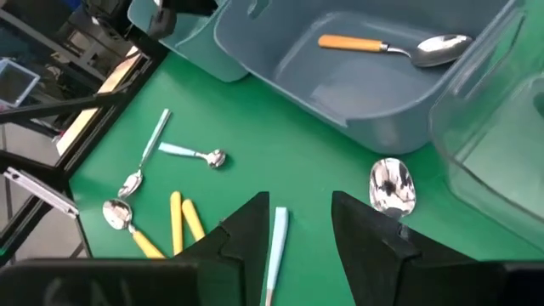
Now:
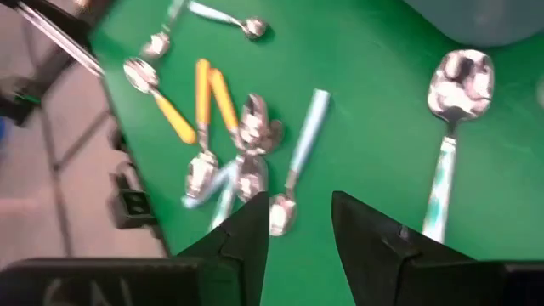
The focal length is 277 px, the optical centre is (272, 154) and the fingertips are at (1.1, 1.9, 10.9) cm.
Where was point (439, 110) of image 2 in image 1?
[381, 210]
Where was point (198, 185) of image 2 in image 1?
out of view
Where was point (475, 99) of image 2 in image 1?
[405, 201]
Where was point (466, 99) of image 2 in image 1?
[398, 200]
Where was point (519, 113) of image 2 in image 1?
[441, 203]
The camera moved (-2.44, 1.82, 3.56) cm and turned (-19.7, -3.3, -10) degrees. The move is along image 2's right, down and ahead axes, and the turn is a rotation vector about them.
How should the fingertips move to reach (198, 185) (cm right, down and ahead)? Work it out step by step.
In image 1: out of view, so can't triangulate
Depth by eye ≈ 32.5 cm
Right of the camera = (x - centre x) · depth / focal length = (198 - 272) · 32.5 / 277 = -8.7 cm
Down from the camera = (y - centre y) · depth / focal length = (185 - 154) · 32.5 / 277 = 3.6 cm
Offset = (right, down, depth) - fingertips = (-8.7, 3.6, 32.5) - (1.1, 1.9, 10.9) = (-9.8, 1.7, 21.6) cm
Between the fingers? no
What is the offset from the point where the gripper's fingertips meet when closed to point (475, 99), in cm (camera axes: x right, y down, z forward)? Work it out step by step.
In image 1: (405, 201)
Lens distortion: small
With the camera's turn undone = (405, 201) rotated by (19.7, 3.3, 10) degrees = (421, 130)
Disparity in x = 421 - 475 = -54 px
Pixels from centre = 421 - 272 = 149 px
Depth = (focal length · move right - pixels from centre · move ahead) / disparity = (277 · (-2.44) - 149 · 3.56) / (-54) = (-675.88 - 530.44) / (-54) = -1206.32 / (-54) = 22.3 cm
Right of the camera ≈ 16.5 cm
Down from the camera ≈ -4.5 cm
Offset = (right, down, depth) - fingertips = (16.5, -4.5, 22.3) - (1.1, 1.9, 10.9) = (15.4, -6.4, 11.4) cm
Between the fingers? no
